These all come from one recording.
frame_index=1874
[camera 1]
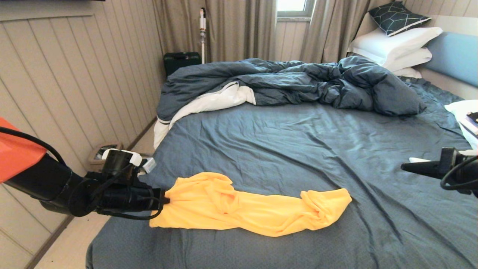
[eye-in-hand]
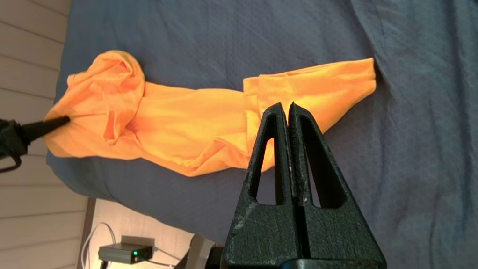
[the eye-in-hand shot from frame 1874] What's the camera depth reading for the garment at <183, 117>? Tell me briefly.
Estimated at 43.3cm.
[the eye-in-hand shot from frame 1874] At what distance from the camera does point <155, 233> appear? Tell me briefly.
Close to 134.8cm.
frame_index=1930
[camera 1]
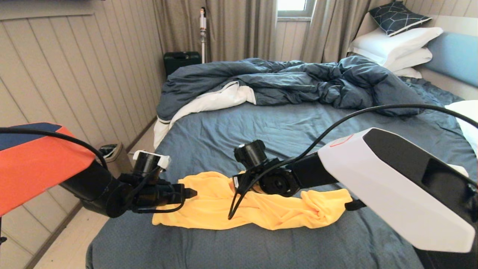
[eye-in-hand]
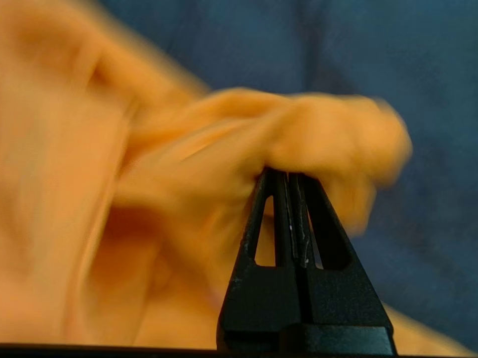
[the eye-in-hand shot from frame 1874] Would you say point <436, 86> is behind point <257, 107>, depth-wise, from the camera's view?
Nope
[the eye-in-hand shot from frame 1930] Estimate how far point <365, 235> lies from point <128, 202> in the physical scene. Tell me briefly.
Around 10.5cm, point to point.
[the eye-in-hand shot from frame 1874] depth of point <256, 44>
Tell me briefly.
Maybe 39.4cm.
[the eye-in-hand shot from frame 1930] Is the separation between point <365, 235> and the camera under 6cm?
Nope
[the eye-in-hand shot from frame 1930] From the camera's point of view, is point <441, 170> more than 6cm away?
Yep
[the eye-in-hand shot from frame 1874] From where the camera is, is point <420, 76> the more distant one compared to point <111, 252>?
Nope
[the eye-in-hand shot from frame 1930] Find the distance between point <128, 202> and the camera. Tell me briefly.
13.0cm from the camera.
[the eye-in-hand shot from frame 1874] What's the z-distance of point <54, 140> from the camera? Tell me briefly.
59.6cm from the camera.
